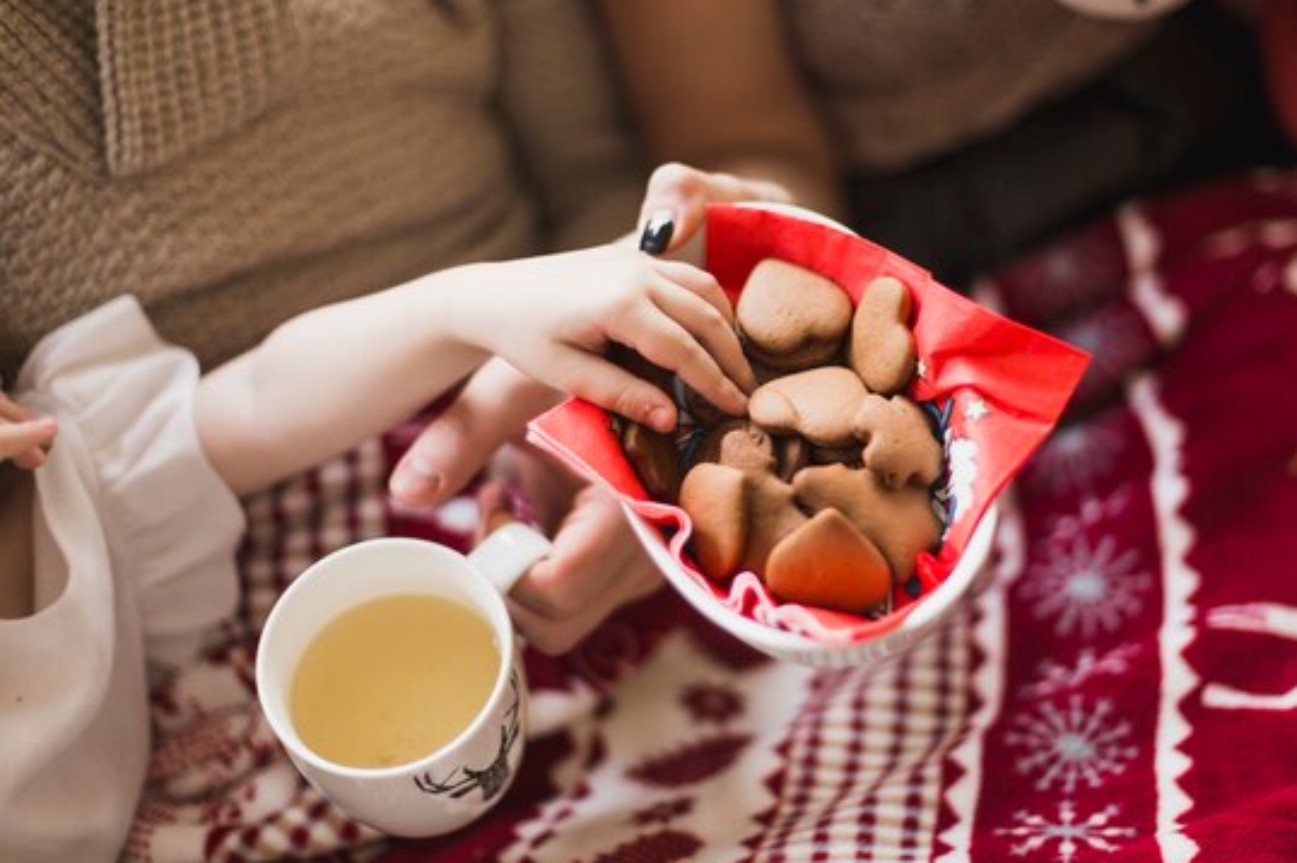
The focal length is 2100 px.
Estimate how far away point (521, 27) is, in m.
0.942
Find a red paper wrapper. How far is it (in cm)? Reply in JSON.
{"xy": [951, 384], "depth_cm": 71.5}
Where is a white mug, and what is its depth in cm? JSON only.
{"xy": [466, 753], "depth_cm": 73.2}
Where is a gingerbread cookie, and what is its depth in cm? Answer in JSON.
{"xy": [873, 512], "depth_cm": 69.5}
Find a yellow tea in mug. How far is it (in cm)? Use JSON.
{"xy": [394, 680], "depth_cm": 76.5}
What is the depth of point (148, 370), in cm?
83.4
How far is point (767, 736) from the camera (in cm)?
89.0
